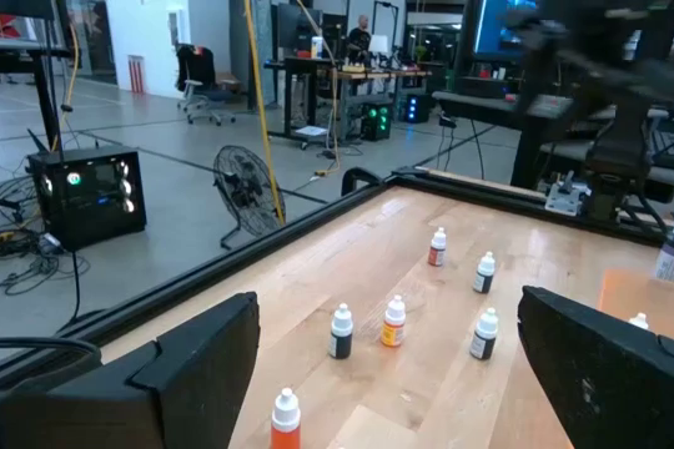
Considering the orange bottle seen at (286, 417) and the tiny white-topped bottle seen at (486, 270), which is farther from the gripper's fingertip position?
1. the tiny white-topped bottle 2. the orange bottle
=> 1.
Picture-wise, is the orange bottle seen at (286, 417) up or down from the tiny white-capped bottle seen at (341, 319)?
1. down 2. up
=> 1.
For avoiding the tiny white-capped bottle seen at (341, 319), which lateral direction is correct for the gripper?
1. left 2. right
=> 2.
